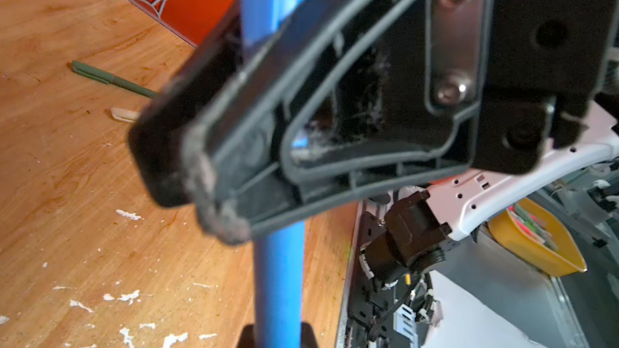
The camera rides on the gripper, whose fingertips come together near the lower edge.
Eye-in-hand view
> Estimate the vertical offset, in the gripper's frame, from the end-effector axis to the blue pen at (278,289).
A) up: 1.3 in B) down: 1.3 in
A
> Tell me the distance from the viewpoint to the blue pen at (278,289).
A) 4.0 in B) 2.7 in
B
